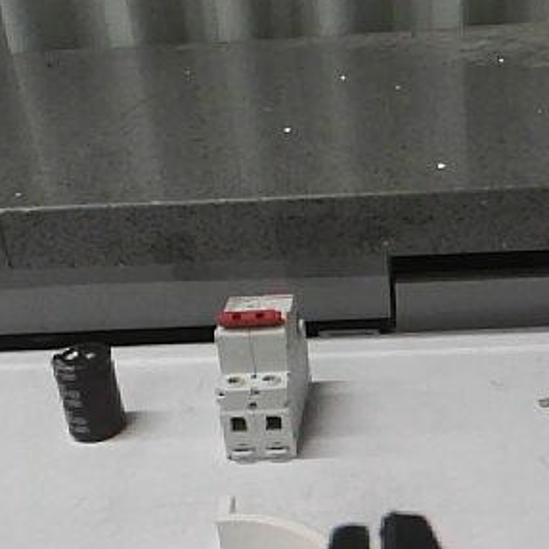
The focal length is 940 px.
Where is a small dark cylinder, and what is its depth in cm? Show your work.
Location: (85, 375)
Edges: (78, 344), (100, 441)
Size in pixels = √((100 − 78)² + (441 − 344)²) = 99 px
Real size ≈ 5.3 cm
Distance = focal length × real size ÷ size in pixels = 940 × 5.3 ÷ 99 = 50.3 cm
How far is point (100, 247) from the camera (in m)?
0.550
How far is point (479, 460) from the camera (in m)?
0.465
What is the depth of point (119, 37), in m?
1.079
